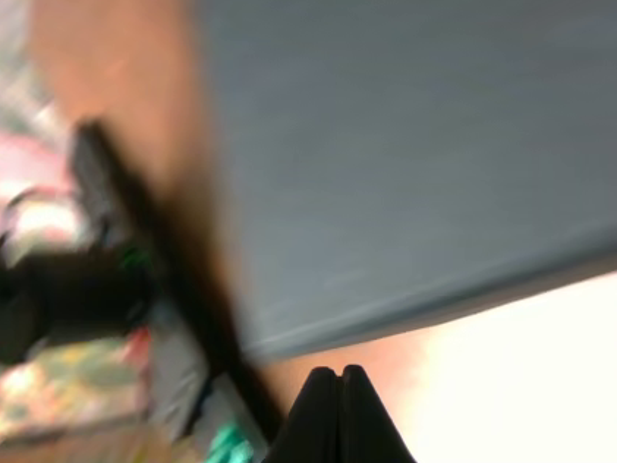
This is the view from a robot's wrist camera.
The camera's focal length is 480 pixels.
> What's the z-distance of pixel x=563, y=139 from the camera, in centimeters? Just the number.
14.2
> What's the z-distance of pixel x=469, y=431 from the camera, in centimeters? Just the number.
16.3
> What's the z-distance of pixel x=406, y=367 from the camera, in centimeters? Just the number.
18.4
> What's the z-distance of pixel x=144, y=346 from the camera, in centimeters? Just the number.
30.4
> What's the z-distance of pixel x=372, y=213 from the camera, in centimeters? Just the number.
20.0
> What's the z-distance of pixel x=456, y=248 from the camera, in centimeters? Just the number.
17.0
